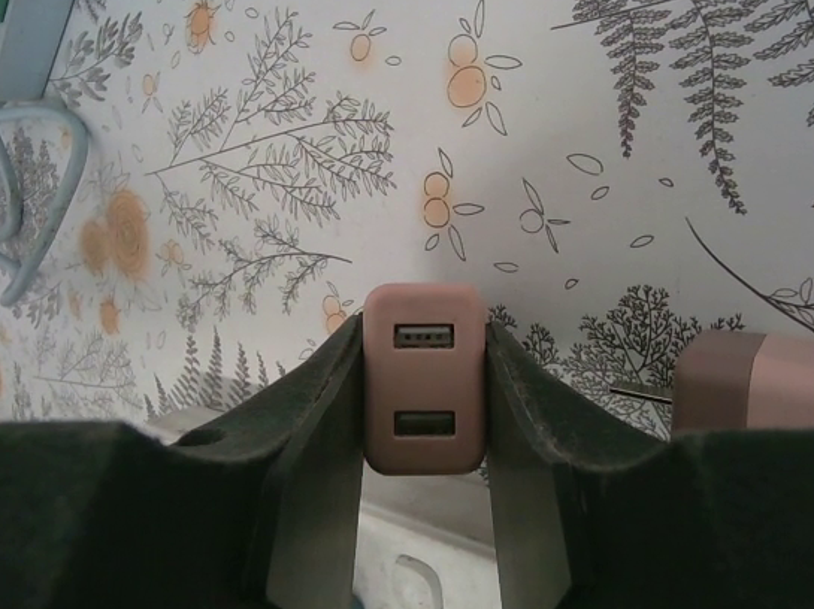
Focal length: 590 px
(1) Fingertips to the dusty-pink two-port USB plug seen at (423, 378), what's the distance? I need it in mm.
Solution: It's 29 millimetres.
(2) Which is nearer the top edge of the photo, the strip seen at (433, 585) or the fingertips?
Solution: The fingertips are closer to the top edge than the strip seen at (433, 585).
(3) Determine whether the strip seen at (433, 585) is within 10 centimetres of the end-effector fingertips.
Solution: yes
